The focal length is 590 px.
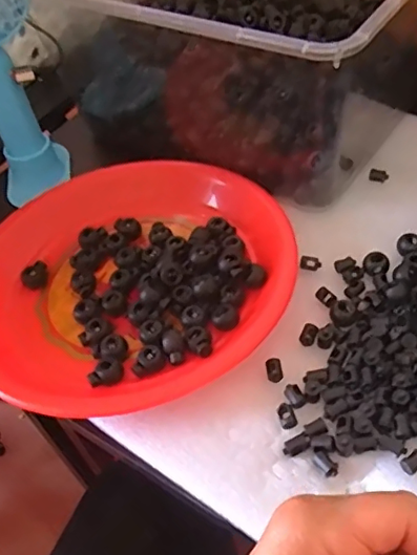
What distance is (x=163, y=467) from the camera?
1.099 ft

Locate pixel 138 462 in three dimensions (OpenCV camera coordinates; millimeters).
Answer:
(-41, 108, 342)

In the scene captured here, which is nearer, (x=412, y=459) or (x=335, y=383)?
(x=412, y=459)

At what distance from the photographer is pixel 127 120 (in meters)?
0.52

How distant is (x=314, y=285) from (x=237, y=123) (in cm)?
14.3

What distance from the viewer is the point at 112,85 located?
1.769 feet

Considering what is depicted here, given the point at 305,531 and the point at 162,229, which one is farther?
the point at 162,229

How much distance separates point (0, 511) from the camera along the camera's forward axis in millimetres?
1089

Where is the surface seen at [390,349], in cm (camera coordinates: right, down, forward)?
(11.2, 4.5, 35.6)

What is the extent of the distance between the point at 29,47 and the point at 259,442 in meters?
0.45

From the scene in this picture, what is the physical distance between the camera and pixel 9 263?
444 millimetres

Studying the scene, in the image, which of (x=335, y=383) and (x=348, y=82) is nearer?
(x=335, y=383)

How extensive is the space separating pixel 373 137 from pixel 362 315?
0.17 metres

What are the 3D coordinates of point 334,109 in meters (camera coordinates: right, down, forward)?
(0.092, -0.122, 0.432)

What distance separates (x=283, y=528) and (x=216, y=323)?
0.537 feet

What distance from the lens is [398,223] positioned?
43.3cm

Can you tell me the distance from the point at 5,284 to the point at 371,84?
30.3 cm

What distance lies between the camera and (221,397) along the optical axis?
0.35 m

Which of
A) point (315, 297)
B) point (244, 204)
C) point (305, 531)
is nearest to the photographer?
point (305, 531)

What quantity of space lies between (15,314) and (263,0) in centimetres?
31.2

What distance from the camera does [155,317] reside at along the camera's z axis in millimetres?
388

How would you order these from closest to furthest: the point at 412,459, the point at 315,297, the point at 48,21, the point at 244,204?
1. the point at 412,459
2. the point at 315,297
3. the point at 244,204
4. the point at 48,21

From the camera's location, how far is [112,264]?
1.434 ft
